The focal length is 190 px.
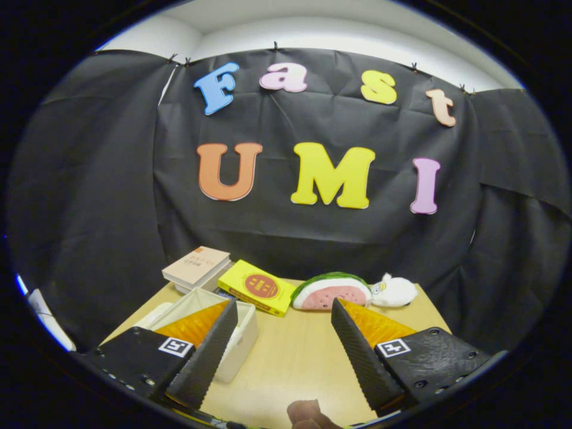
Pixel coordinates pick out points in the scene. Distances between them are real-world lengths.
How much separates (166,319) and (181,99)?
1.20 m

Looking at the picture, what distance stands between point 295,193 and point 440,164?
766 millimetres

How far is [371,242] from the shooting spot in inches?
32.06

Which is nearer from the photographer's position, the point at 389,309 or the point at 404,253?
the point at 389,309

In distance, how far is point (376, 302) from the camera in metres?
0.58

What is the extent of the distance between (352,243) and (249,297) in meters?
0.52

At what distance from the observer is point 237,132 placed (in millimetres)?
826

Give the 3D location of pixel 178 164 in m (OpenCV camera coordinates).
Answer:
(-0.556, -0.301, 0.848)

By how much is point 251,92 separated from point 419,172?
94.6cm

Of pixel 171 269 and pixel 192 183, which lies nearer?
pixel 171 269

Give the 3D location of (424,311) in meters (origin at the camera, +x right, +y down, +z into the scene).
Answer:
(0.544, 0.435, 0.507)

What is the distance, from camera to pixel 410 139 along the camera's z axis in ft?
2.33

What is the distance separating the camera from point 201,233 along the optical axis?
89.9cm

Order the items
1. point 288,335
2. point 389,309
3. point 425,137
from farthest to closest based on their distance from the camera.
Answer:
point 425,137
point 389,309
point 288,335

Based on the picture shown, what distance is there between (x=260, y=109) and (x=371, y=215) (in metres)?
0.78

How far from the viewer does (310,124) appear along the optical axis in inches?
30.46

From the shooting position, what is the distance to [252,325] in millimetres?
402

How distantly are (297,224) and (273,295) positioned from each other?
0.38 meters

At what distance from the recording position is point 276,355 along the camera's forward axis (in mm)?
372

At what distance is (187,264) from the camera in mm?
627

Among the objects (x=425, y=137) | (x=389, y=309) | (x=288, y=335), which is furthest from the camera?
(x=425, y=137)

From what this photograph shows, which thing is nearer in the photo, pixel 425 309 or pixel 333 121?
pixel 425 309

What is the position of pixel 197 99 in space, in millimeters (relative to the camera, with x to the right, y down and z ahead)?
(-504, -746, 805)
